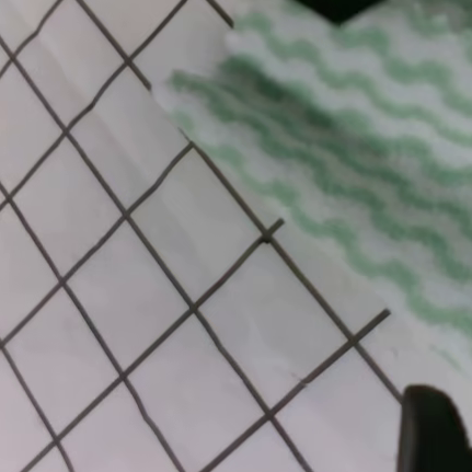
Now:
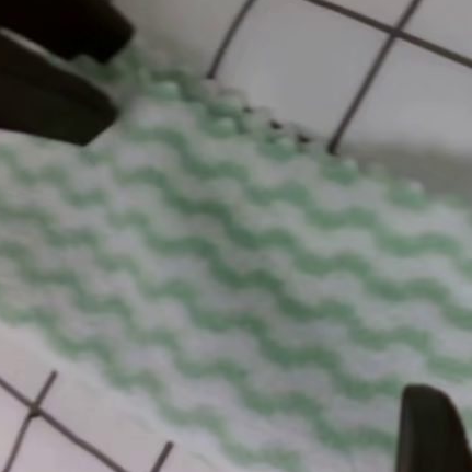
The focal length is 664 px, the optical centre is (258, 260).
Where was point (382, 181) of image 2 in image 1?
out of view
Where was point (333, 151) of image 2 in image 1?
out of view
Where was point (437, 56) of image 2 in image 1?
out of view
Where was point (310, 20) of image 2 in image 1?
out of view
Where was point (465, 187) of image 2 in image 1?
out of view
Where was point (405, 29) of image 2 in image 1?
out of view
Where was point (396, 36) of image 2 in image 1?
out of view
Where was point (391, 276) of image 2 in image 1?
out of view
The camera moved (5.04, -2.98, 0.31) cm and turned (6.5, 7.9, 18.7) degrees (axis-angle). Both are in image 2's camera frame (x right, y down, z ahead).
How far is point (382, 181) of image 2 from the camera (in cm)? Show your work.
Same point in image 1: out of view, so can't triangulate
Depth ≈ 20.4 cm
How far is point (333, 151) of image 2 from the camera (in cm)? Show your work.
Same point in image 1: out of view, so can't triangulate
Depth ≈ 21.0 cm
